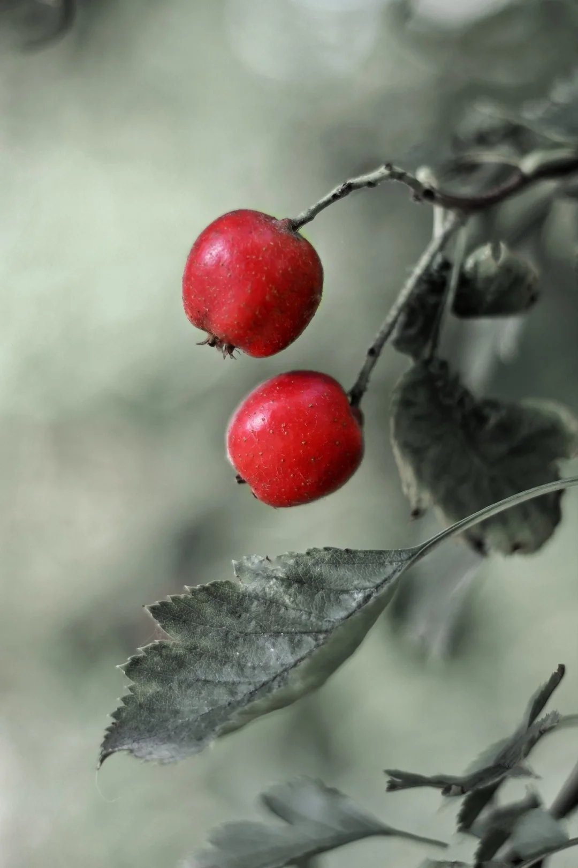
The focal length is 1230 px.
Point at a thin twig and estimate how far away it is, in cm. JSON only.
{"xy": [400, 307], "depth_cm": 13.9}
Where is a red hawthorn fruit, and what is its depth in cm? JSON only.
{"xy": [250, 283], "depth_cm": 12.2}
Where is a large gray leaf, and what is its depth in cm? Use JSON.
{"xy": [250, 645], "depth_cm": 12.2}
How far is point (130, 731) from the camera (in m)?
0.12
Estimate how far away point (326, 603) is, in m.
0.12
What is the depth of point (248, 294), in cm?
12.2
